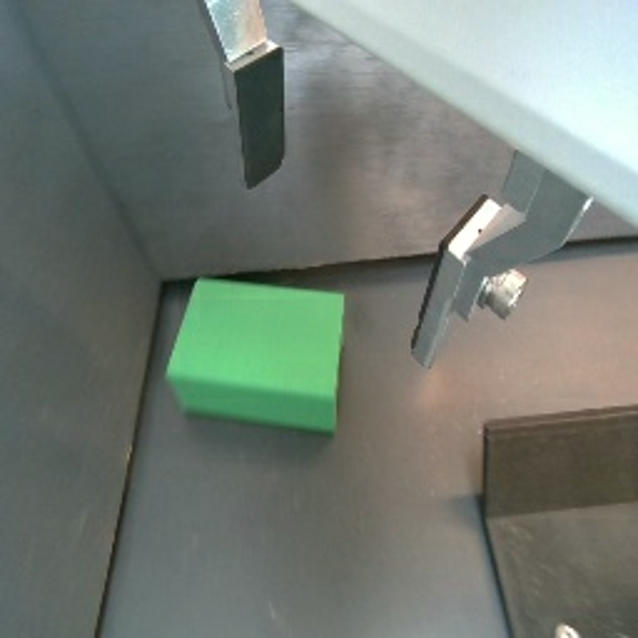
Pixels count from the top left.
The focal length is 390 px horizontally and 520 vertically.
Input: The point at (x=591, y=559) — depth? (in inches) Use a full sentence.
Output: From the viewpoint of this photo, the point at (x=591, y=559) is 7.8 inches away.
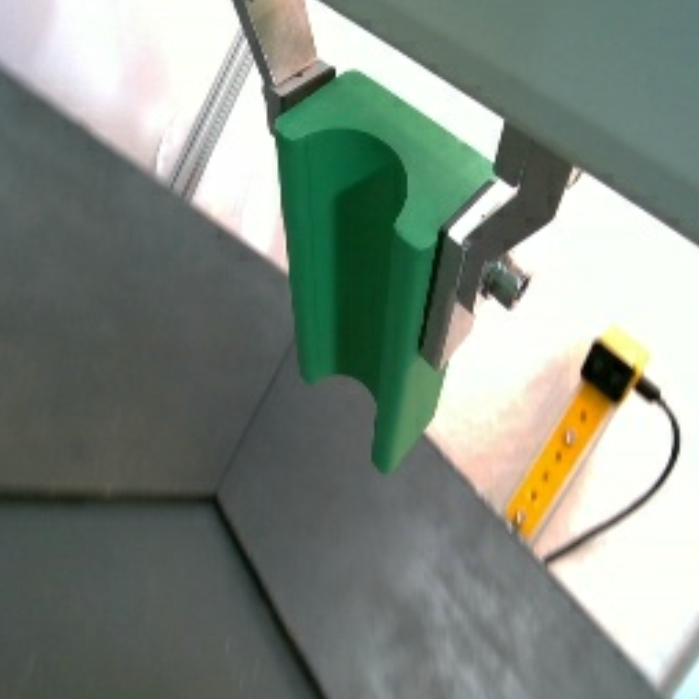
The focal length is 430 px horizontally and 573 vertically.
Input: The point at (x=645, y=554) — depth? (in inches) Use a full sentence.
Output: From the viewpoint of this photo, the point at (x=645, y=554) is 16.8 inches away.
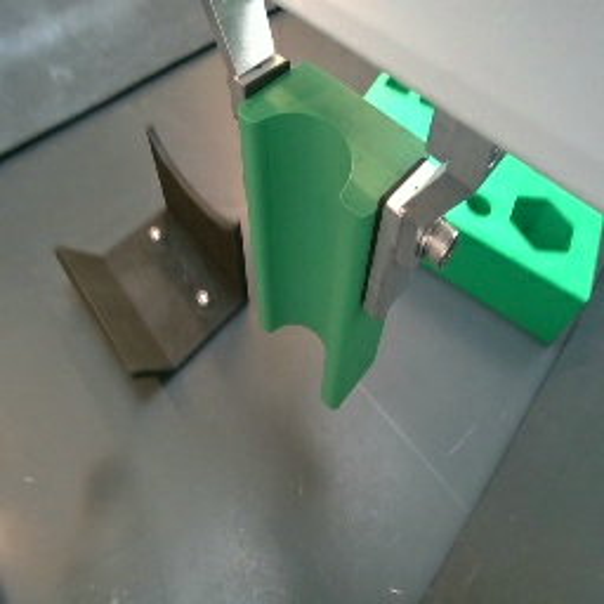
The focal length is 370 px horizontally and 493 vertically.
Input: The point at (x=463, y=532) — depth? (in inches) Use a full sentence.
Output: From the viewpoint of this photo, the point at (x=463, y=532) is 9.4 inches away.
